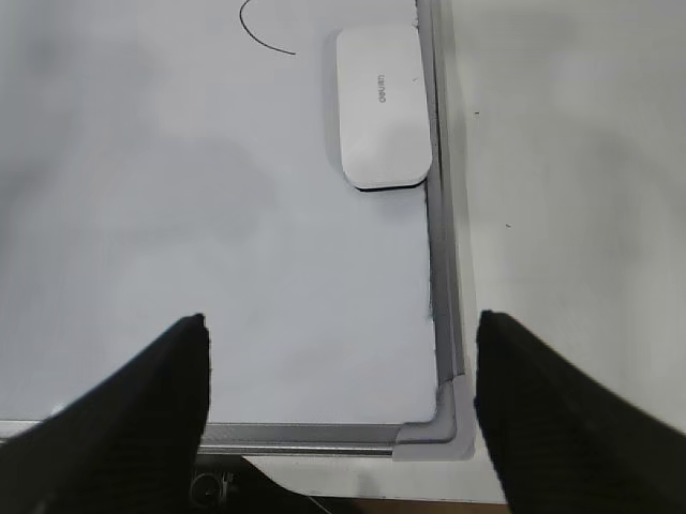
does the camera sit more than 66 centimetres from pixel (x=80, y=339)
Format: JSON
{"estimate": false}
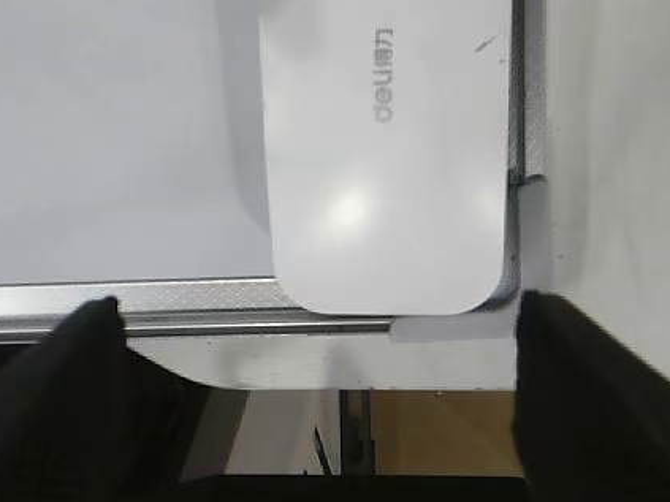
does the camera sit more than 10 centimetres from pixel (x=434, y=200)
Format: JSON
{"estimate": true}
